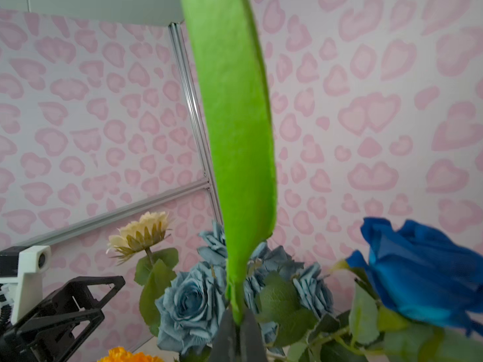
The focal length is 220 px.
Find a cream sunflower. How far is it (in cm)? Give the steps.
Pixel: (142, 234)
Edges: (131, 222), (147, 249)
Size in the image = √((147 - 131)² + (249 - 222)²) = 31 px
True size ≈ 4.3 cm
Distance from the camera = focal length × true size / size in the image = 220 × 4.3 / 31 = 30.5 cm
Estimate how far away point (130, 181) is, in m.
0.75
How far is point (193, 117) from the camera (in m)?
0.87
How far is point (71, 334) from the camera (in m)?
0.30
